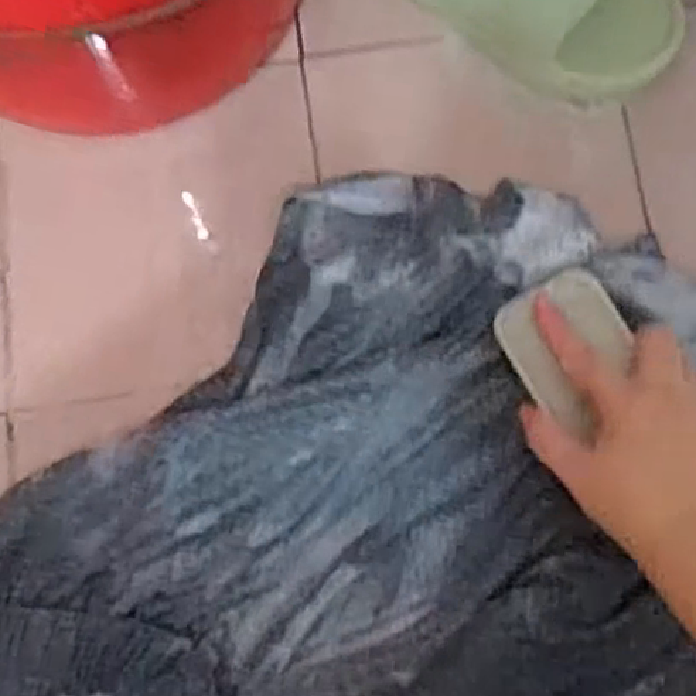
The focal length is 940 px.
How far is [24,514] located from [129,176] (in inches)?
8.58

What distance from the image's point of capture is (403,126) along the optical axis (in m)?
0.602

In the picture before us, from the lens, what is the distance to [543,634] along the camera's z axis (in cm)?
52.5

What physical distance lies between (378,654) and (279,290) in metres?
0.215

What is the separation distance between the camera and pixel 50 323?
1.965 ft

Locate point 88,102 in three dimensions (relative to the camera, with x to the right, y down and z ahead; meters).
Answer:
(-0.158, -0.149, 0.573)

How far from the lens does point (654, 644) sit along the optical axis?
523 mm

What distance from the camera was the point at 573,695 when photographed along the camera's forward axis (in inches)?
20.73

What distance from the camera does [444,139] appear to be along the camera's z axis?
60.2 cm

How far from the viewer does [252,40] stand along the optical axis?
590mm

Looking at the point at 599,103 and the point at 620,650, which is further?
the point at 599,103

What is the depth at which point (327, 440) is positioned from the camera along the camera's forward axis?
552mm

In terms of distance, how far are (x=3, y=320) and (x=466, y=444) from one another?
29.8 centimetres

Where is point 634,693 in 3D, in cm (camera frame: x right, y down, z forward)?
(16.0, 19.2, 52.5)

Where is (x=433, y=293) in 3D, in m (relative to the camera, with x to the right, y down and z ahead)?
(0.053, -0.033, 0.572)

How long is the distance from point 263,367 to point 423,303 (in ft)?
0.341

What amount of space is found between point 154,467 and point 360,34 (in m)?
0.304

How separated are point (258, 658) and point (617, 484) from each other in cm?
22.2

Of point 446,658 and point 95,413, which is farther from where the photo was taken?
point 95,413

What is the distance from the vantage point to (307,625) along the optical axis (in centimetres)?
54.1
